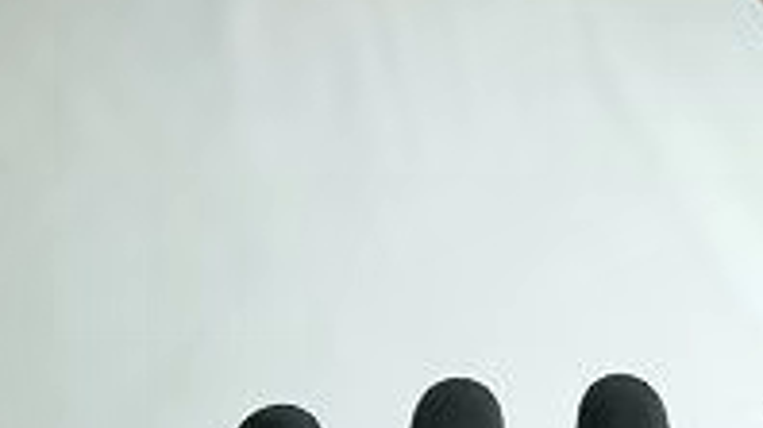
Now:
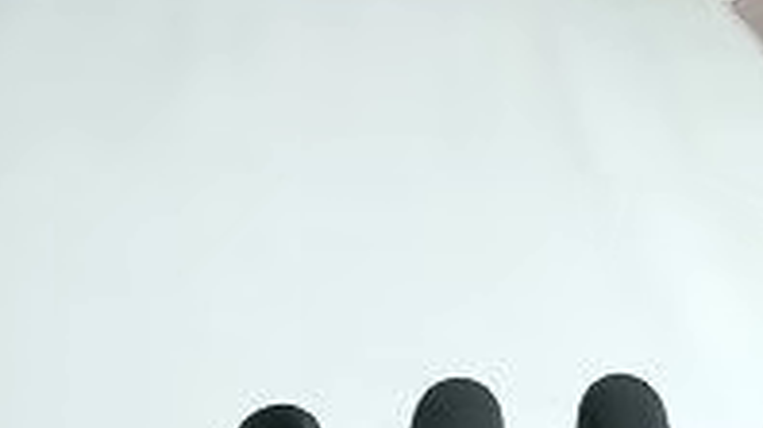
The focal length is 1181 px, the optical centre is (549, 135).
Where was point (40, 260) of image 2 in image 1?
[310, 294]
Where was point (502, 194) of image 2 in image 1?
[594, 177]
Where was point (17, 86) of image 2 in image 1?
[246, 149]
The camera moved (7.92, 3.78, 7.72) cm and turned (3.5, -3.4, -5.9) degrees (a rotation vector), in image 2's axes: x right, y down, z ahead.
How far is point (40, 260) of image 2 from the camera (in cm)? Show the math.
Same point in image 1: (310, 294)
Lens distortion: small
Without the rotation = (310, 294) rotated by (-3.5, 3.4, 5.9) degrees = (361, 344)
Disparity in x = 361 - 40 = 321 px
Pixels from centre = 361 - 549 = -188 px
Depth = (focal length * move right - pixels from centre * move ahead) / disparity = (1181 * 7.92 - (-188) * 7.72) / 321 = (9353.52 - (-1451.36)) / 321 = 10804.88 / 321 = 33.7 cm
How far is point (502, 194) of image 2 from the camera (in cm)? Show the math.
Same point in image 1: (594, 177)
Lens distortion: small
Without the rotation = (594, 177) rotated by (-3.5, 3.4, 5.9) degrees = (656, 258)
Disparity in x = 656 - 502 = 154 px
Pixels from centre = 656 - 549 = 107 px
Depth = (focal length * move right - pixels from centre * move ahead) / disparity = (1181 * 7.92 - 107 * 7.72) / 154 = (9353.52 - 826.04) / 154 = 8527.48 / 154 = 55.4 cm
